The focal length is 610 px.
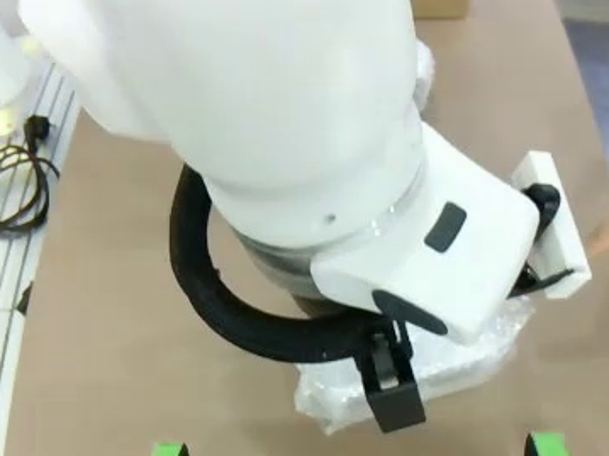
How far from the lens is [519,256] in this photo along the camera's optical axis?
228mm

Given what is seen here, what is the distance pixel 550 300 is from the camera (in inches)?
20.94

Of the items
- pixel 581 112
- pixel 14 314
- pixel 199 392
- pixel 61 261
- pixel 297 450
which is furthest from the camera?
pixel 14 314

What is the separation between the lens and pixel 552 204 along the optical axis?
27.8cm

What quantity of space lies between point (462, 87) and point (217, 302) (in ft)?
1.66

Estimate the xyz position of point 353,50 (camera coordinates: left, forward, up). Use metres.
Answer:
(-0.012, 0.153, 0.045)

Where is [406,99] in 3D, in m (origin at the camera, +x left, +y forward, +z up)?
(-0.031, 0.187, 0.040)

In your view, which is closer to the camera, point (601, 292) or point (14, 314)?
point (601, 292)

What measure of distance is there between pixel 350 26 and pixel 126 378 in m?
0.46

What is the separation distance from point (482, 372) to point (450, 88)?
0.35m

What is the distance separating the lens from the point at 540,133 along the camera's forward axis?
0.64 m

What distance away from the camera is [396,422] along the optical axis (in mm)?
332

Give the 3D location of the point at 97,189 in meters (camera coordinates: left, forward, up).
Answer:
(0.224, 0.646, 0.044)

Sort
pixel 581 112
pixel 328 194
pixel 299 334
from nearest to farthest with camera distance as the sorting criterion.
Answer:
1. pixel 328 194
2. pixel 299 334
3. pixel 581 112

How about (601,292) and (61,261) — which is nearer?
(601,292)

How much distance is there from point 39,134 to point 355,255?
0.77 metres

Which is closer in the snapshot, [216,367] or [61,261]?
[216,367]

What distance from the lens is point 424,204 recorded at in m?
0.23

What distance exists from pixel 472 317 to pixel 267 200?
0.286ft

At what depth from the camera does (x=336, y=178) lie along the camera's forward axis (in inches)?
7.47

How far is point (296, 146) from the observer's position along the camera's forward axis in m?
0.17

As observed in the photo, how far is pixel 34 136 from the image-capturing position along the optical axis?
0.85m

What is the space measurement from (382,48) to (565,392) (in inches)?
16.75
